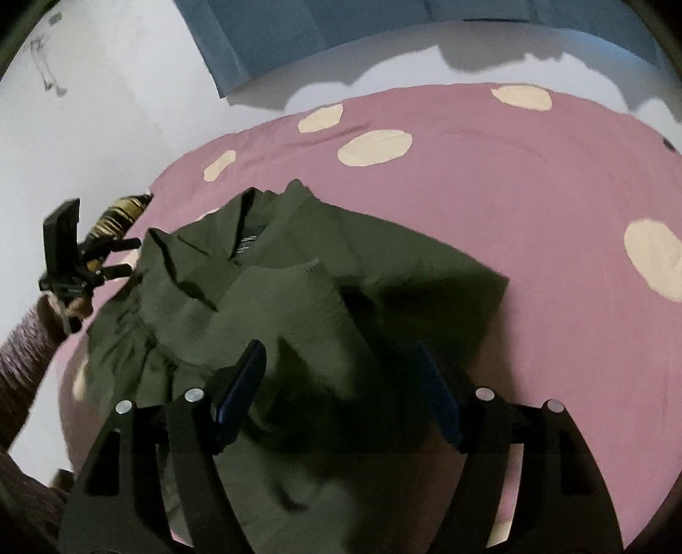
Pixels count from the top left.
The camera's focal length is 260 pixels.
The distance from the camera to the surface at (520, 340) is 130 millimeters.
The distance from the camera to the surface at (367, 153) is 302 millimeters.
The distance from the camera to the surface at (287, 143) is 416 millimeters.
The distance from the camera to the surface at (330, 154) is 336 millimeters.
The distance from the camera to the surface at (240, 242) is 290 millimeters.
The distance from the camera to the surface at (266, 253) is 243 millimeters.
